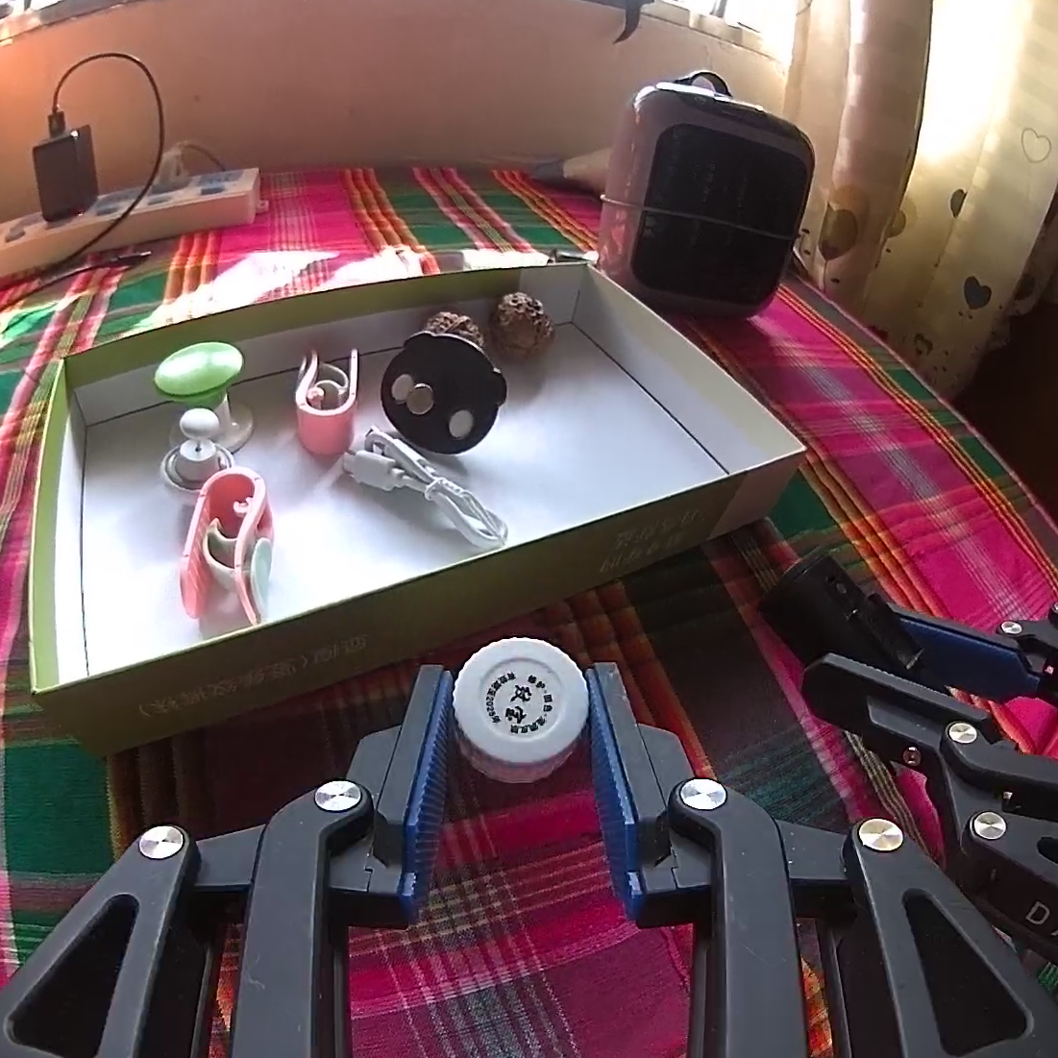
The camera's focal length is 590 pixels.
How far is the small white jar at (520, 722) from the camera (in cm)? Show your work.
True span ≈ 2.9 cm
Edges: (520, 638), (520, 783)
Apparent span = 783 - 638 = 145 px
Distance from the camera = focal length × true span / apparent span = 590 × 2.9 / 145 = 11.8 cm
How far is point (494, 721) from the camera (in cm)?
10.8
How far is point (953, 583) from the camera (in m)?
0.21
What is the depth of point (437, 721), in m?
0.10
